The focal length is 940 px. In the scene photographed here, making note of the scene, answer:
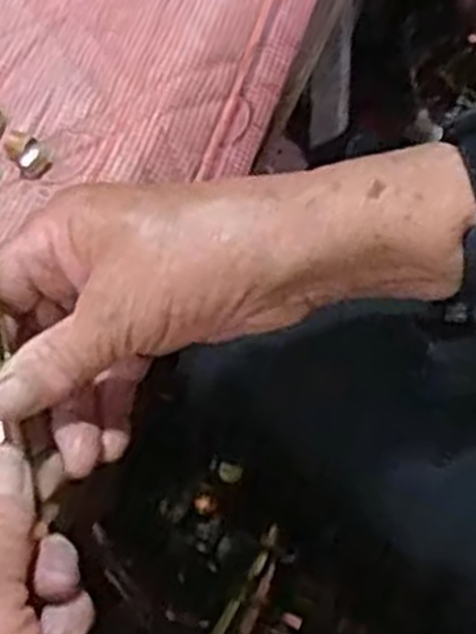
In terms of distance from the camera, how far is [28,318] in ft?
1.165

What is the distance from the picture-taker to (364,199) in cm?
31.3

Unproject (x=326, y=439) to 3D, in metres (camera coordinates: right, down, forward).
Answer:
(0.038, 0.051, 0.411)

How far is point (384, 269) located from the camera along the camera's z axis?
325 mm

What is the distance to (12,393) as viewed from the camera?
0.330m

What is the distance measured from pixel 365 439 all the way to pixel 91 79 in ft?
0.750

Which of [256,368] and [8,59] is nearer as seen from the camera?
[256,368]

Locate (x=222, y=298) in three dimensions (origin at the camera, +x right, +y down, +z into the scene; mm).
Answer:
(-5, -7, 315)

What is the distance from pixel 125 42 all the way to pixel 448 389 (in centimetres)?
24.8

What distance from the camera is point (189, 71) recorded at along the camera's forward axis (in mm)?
479

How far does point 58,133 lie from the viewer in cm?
45.9

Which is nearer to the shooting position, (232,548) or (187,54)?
(187,54)

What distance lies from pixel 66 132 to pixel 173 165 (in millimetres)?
55

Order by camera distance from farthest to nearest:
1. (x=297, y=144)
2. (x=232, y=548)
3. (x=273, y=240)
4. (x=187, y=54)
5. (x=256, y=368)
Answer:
(x=297, y=144) → (x=232, y=548) → (x=187, y=54) → (x=256, y=368) → (x=273, y=240)

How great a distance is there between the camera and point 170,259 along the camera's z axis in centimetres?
31.1

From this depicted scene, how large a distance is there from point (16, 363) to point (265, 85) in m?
0.237

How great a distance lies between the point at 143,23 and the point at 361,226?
9.45 inches

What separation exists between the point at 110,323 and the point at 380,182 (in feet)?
0.334

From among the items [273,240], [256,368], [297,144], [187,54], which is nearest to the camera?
[273,240]

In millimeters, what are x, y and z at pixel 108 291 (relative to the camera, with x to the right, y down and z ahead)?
(-42, -9, 316)

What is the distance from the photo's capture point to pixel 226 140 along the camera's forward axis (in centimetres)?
48.4

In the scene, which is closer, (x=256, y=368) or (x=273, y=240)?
(x=273, y=240)

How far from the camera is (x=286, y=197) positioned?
313 mm
